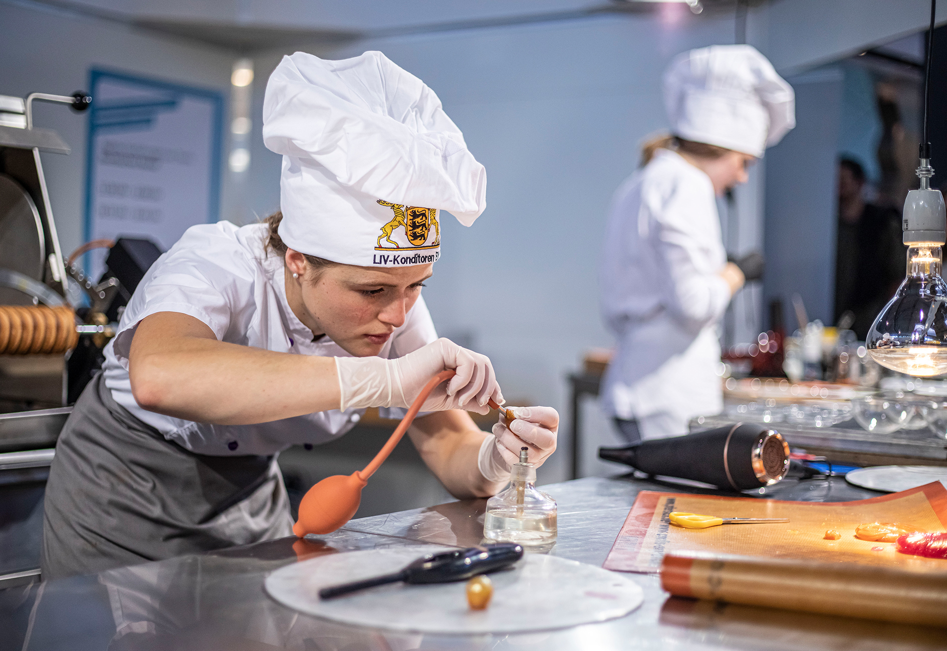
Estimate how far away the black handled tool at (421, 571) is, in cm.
75.6
